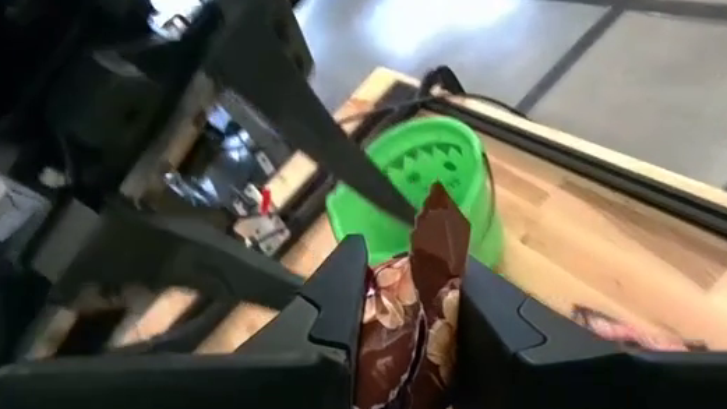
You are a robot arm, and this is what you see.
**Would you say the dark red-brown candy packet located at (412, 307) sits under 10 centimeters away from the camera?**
Yes.

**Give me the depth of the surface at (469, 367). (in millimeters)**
79 millimeters.

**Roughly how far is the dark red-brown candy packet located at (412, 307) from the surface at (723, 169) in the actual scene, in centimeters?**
146.8 centimeters.

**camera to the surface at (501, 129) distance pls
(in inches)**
22.8 inches.

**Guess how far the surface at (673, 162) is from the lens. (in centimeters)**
128.6 centimeters.

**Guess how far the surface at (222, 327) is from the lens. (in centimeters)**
69.2 centimeters.

